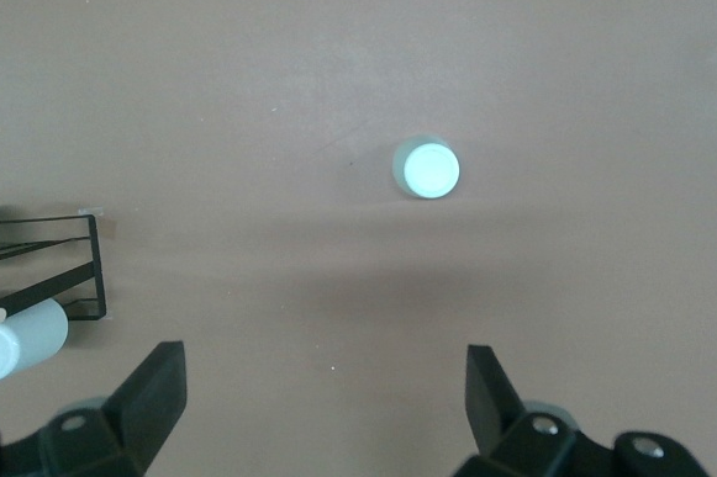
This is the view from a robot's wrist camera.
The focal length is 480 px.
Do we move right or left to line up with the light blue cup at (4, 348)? My answer: left.
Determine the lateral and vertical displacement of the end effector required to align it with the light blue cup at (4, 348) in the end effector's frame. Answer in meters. Move the gripper 0.318 m to the left and 0.124 m down.
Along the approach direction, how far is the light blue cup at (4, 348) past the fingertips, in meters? 0.264 m along the approach axis.
